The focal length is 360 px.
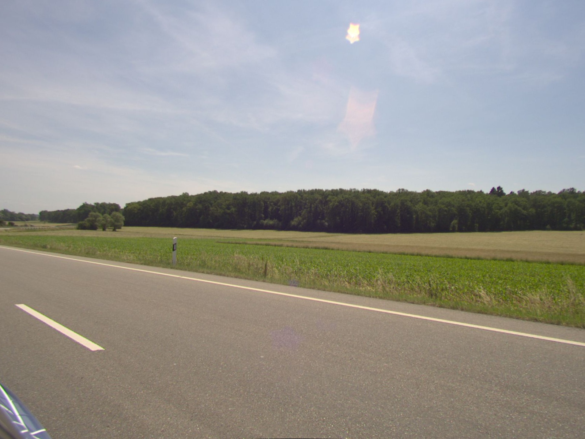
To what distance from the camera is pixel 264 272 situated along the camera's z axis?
11946mm

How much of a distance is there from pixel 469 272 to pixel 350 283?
1302 cm

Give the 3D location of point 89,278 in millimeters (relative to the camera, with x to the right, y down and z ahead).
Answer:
(-5709, 1608, 10397)

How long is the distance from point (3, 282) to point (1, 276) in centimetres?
153

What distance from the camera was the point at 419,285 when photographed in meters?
15.0

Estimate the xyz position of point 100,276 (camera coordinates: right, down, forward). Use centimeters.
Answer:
(-560, 160, 1074)

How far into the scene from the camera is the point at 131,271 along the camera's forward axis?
12279 mm

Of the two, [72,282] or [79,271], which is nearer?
[72,282]

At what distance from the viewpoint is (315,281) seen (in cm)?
1842

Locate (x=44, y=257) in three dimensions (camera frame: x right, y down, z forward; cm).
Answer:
(-1210, 178, 1802)

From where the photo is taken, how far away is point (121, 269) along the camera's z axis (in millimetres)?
12768

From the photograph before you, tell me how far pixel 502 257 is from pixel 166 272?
5450cm

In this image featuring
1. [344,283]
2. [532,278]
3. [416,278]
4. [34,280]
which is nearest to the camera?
[34,280]

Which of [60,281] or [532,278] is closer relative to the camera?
[60,281]

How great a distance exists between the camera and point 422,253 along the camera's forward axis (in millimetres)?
60608

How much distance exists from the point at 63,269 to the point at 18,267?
7.19 ft

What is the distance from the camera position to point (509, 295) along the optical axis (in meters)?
12.9

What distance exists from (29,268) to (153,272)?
5.33m

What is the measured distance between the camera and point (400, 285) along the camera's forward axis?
1758 cm

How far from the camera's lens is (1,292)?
828 cm

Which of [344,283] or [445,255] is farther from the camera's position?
[445,255]

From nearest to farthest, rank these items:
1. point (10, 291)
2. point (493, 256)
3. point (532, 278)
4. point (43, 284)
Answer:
1. point (10, 291)
2. point (43, 284)
3. point (532, 278)
4. point (493, 256)

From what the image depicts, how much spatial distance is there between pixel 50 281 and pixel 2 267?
226 inches
